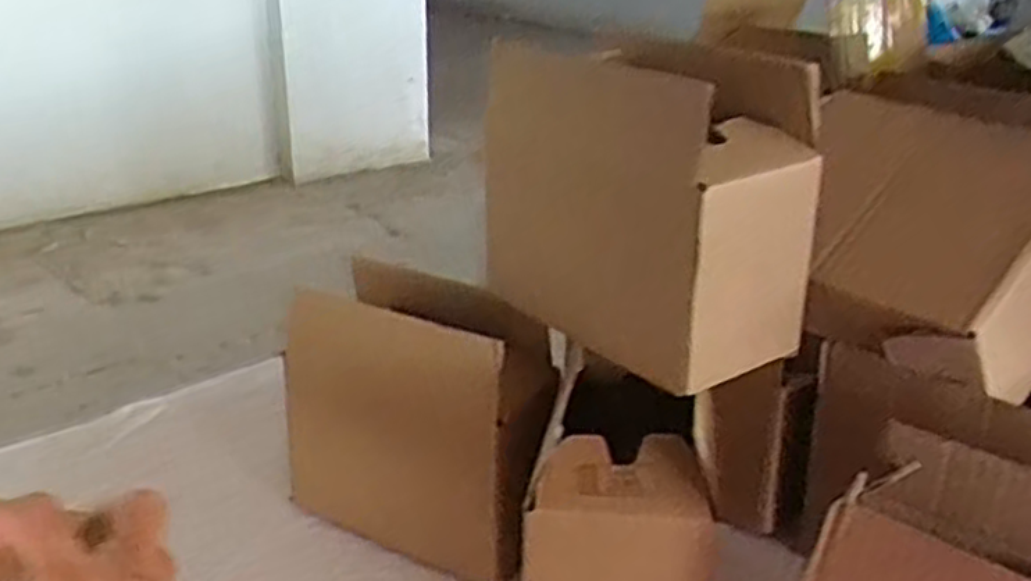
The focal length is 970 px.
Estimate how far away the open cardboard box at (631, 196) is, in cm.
56.2
